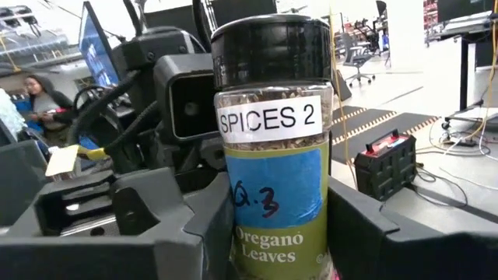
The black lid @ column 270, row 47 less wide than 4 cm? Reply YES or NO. YES.
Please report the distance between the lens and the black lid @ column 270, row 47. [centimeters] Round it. 8 cm.
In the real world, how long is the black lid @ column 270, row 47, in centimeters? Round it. 4 cm.
